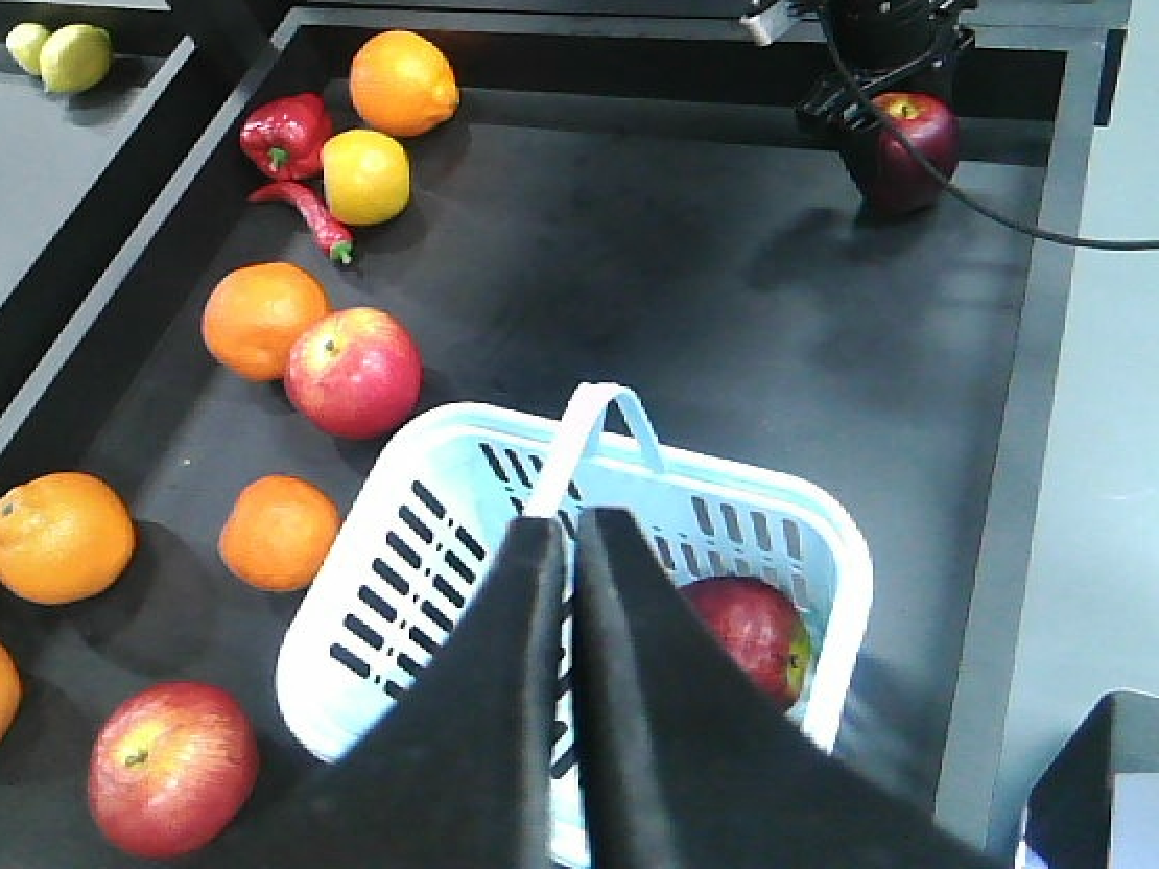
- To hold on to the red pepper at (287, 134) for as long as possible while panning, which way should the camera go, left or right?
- Left
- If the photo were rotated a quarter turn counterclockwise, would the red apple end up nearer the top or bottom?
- Bottom
